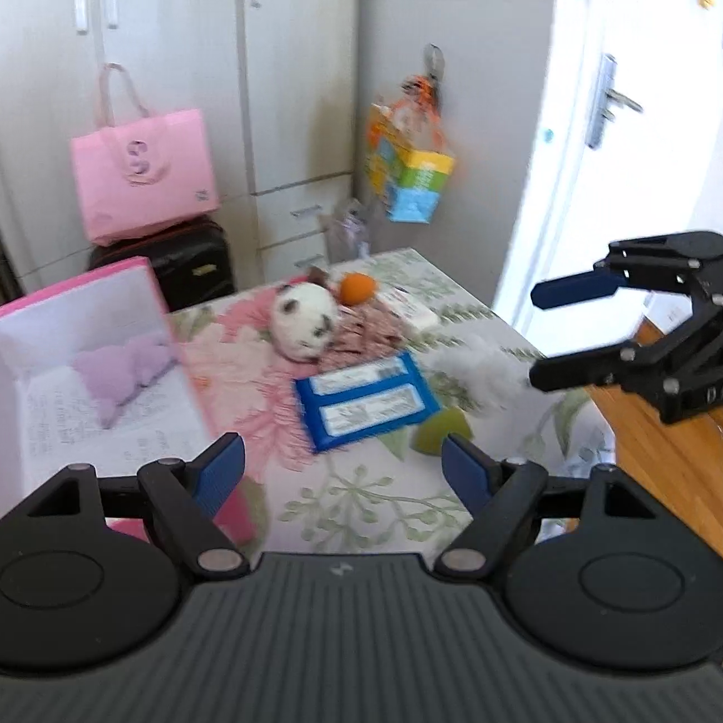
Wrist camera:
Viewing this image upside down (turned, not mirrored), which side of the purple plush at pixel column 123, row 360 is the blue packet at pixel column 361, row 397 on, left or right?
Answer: Left.
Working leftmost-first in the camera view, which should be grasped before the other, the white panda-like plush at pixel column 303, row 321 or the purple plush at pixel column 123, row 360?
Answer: The purple plush.
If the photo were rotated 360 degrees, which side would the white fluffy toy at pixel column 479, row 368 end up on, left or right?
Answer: Right.
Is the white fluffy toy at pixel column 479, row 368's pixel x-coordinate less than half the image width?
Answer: No.
